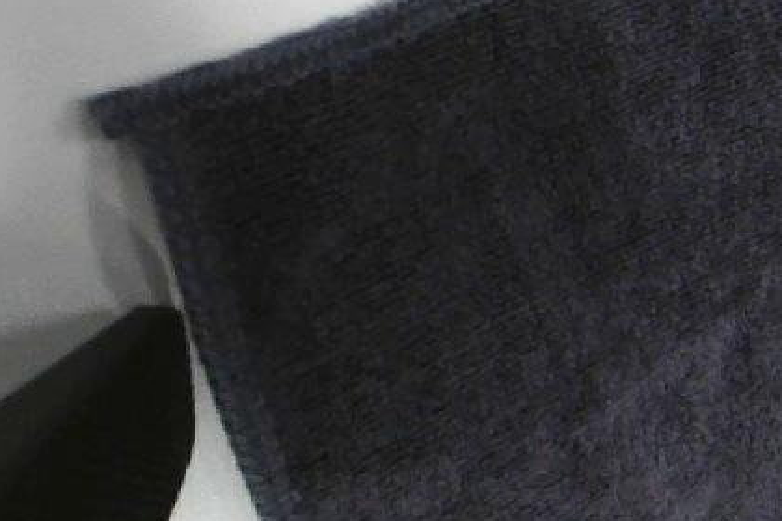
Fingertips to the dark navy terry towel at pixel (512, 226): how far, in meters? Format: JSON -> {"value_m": 0.037}
